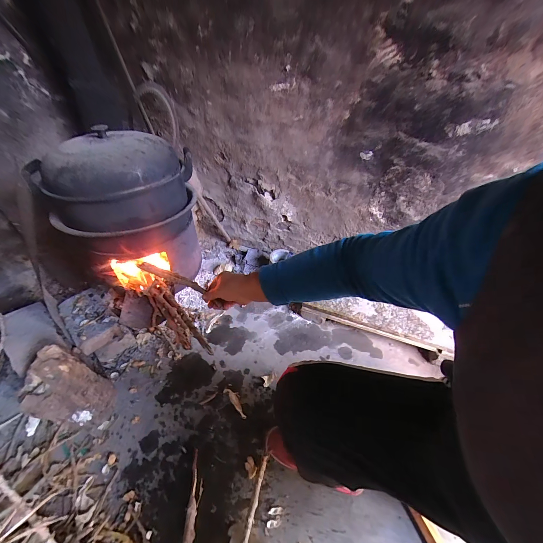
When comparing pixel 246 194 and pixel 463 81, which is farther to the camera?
pixel 246 194

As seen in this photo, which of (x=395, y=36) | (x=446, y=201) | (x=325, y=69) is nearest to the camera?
(x=395, y=36)

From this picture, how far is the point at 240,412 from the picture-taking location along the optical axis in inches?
27.66

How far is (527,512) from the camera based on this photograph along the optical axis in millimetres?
195

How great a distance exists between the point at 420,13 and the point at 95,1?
953mm

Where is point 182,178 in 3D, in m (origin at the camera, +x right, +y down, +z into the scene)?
(-0.245, -0.257, 0.684)

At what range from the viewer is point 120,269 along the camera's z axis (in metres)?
0.820

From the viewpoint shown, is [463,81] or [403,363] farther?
[403,363]

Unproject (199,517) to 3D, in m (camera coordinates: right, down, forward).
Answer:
(-0.159, 0.544, 0.550)

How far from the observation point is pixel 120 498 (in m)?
0.571

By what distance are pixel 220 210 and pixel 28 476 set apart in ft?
3.254

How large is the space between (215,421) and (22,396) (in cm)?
44.0

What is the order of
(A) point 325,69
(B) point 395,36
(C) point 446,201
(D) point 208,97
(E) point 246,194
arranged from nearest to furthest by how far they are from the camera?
(B) point 395,36 < (A) point 325,69 < (C) point 446,201 < (D) point 208,97 < (E) point 246,194

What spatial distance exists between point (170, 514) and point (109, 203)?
28.07 inches

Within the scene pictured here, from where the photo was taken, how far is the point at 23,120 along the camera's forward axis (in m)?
0.819

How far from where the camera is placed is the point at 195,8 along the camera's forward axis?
68.0 cm

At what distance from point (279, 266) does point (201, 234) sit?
0.928 metres

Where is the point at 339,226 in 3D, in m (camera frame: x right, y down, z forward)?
(0.255, -0.167, 0.929)

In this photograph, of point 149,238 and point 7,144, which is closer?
point 149,238

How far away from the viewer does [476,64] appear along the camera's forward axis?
0.531 meters

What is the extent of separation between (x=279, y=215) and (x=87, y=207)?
2.086 ft

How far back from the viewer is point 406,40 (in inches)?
21.60

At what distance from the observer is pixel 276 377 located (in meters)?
0.773
